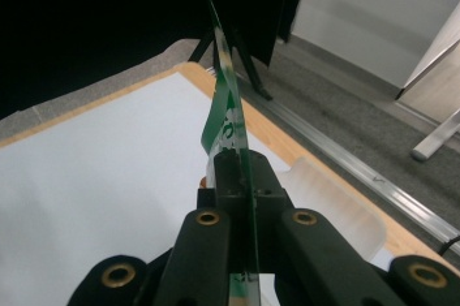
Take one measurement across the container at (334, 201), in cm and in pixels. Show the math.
Real size ~ 13.6 cm
Edge pixels: (288, 171), (384, 245)
Apparent size = sqrt((384 - 288)**2 + (245 - 171)**2) = 121 px
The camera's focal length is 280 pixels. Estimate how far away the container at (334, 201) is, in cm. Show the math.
Depth = focal length * real size / apparent size = 280 * 13.6 / 121 = 31.5 cm
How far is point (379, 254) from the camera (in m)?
0.359
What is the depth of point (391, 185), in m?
1.221
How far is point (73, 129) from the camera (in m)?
0.484
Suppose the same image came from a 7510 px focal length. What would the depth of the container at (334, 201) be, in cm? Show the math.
Depth = focal length * real size / apparent size = 7510 * 13.6 / 121 = 844.1 cm
